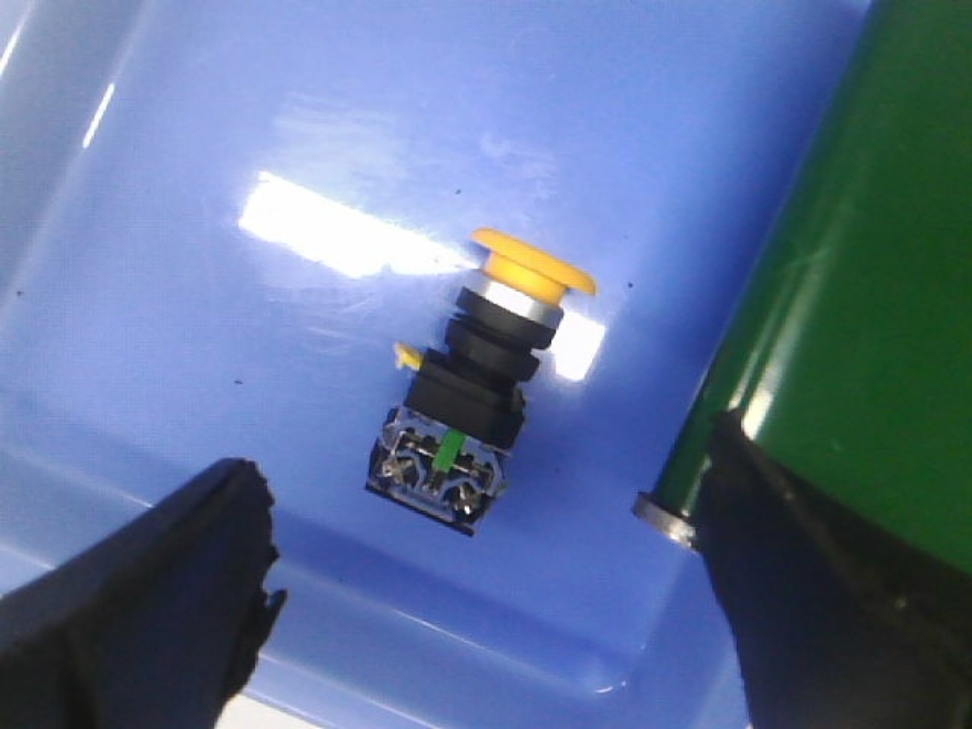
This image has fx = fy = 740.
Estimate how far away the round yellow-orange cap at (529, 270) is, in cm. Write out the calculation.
Actual size ≈ 1.2 cm
Edge pixels: (519, 291), (540, 250)
Apparent size = √((540 - 519)² + (291 - 250)²) = 46 px
Depth = focal length · actual size / apparent size = 740 · 1.2 / 46 = 19.3 cm
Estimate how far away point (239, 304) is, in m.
0.22
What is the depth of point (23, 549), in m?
0.20
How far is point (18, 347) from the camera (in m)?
0.22
